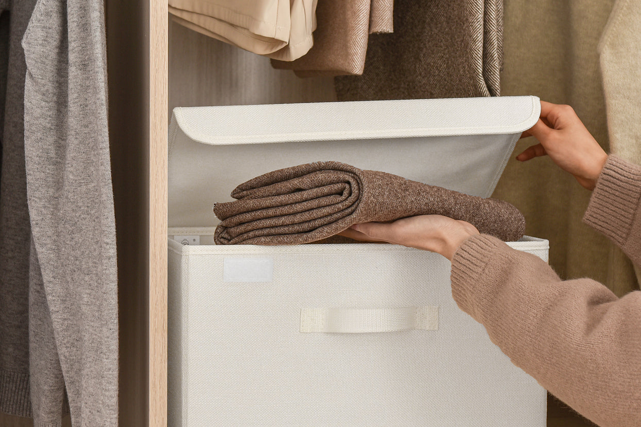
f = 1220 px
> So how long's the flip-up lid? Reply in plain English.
The longest measurement of the flip-up lid is around 1.3 feet.
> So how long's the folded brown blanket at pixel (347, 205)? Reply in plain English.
The longest measurement of the folded brown blanket at pixel (347, 205) is around 1.0 feet.
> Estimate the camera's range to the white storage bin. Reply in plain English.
Relative to the camera, the white storage bin sits at a depth of 4.3 feet.
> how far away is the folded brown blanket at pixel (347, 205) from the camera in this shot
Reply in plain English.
Looking through the camera, the folded brown blanket at pixel (347, 205) is about 4.1 feet away.
